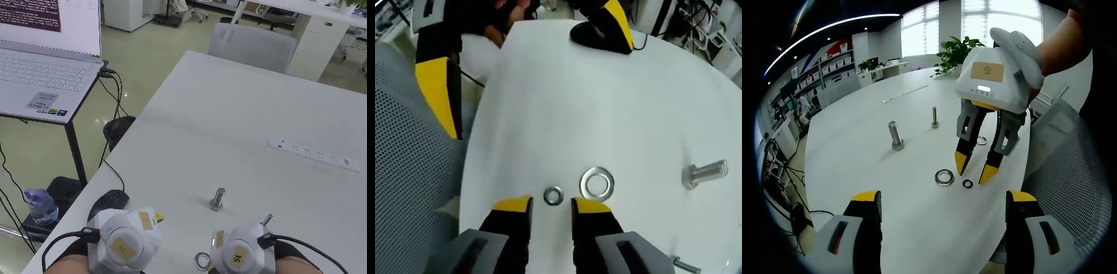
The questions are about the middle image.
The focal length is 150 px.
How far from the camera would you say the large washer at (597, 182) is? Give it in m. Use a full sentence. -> Seen from the camera, the large washer at (597, 182) lies at a depth of 0.139 m.
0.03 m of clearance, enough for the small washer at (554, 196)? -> Yes
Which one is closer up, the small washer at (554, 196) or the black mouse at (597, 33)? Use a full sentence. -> Of the small washer at (554, 196) and the black mouse at (597, 33), the one in front from the camera's view is the small washer.
